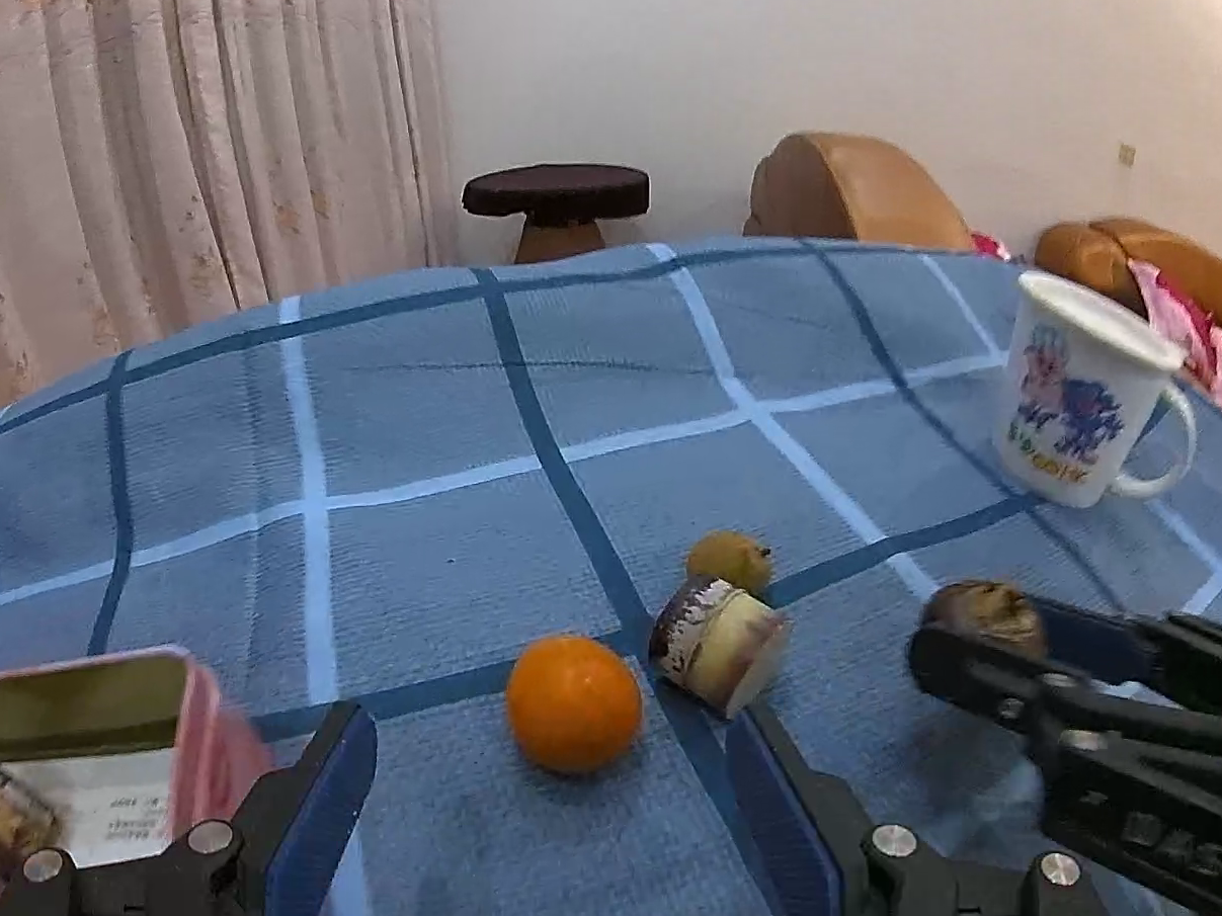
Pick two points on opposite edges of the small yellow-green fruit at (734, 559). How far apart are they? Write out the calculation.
True size ≈ 2.8 cm
Edges: (693, 546), (772, 571)
Apparent size = √((772 − 693)² + (571 − 546)²) = 83 px
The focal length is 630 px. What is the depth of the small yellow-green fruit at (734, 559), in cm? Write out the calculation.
Distance from the camera = focal length × true size / apparent size = 630 × 2.8 / 83 = 21.3 cm
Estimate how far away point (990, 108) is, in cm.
148.3
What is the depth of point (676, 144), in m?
1.974
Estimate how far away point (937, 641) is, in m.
0.136
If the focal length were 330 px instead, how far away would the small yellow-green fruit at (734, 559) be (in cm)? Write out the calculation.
Distance from the camera = focal length × true size / apparent size = 330 × 2.8 / 83 = 11.1 cm
